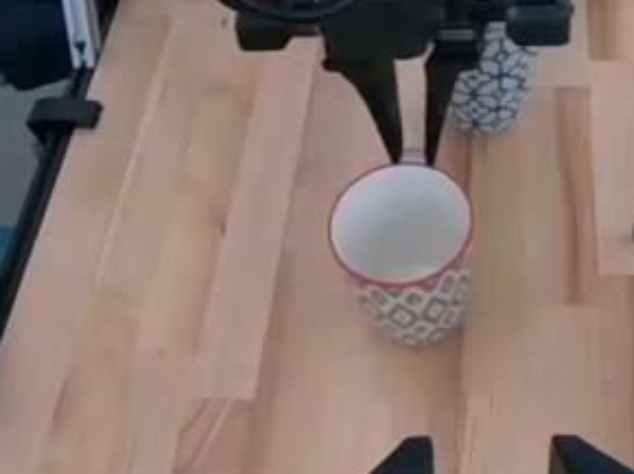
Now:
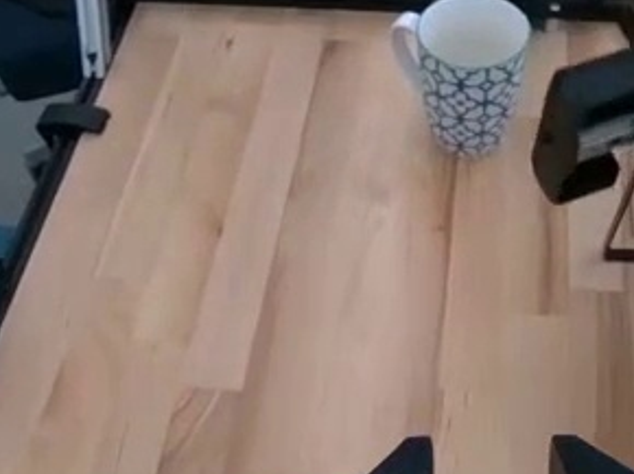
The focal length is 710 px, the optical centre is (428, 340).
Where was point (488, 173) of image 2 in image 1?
[506, 151]
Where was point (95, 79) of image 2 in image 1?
[85, 69]
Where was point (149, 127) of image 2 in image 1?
[145, 118]
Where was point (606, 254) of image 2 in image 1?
out of view
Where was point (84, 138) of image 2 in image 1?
[77, 134]
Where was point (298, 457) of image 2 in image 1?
[316, 469]
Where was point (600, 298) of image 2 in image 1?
[632, 283]
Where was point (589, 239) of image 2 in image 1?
[618, 218]
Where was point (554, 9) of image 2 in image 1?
out of view
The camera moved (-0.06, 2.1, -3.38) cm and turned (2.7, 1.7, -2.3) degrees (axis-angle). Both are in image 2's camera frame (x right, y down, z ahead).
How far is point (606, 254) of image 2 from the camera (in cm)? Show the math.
In image 1: out of view, so can't triangulate
Depth by eye ≈ 56.0 cm
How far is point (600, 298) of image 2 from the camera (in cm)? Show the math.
In image 1: (632, 283)
Lens distortion: small
Corrected for the turn = (632, 283) rotated by (-2.7, -1.7, 2.3) degrees = (610, 325)
Parallax in y = 325 - 298 = 27 px
Pixels from centre = 325 - 340 = -15 px
Depth = (focal length · move down - pixels from centre · move ahead) / parallax = (710 · 2.1 - (-15) · (-3.38)) / 27 = (1491 - 50.7) / 27 = 1440.3 / 27 = 53.3 cm
